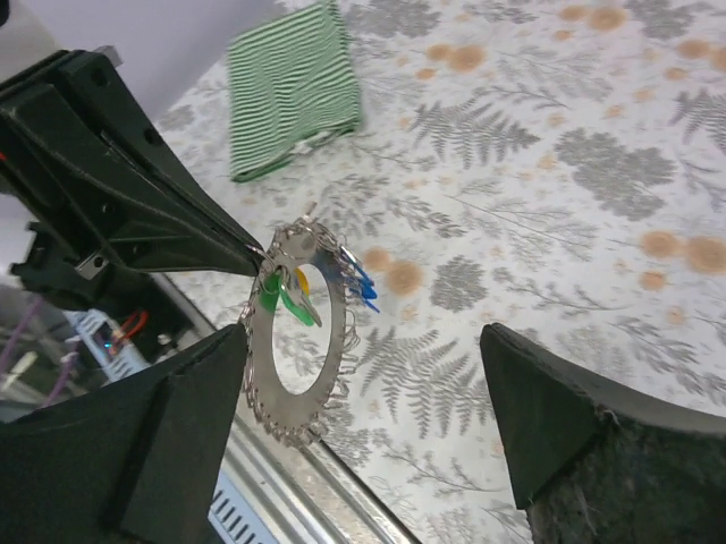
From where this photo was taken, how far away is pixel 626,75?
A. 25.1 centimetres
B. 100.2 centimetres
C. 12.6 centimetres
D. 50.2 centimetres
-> D.
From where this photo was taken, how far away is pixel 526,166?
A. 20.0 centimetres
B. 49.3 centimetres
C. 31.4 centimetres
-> B.
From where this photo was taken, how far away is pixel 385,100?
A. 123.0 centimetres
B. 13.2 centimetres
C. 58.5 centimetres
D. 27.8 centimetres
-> C.
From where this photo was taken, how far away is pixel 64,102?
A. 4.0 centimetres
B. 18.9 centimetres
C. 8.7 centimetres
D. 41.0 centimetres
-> B.
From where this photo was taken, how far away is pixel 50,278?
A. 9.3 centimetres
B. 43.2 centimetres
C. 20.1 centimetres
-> B.
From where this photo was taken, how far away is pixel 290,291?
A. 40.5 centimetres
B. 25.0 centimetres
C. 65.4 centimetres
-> B.
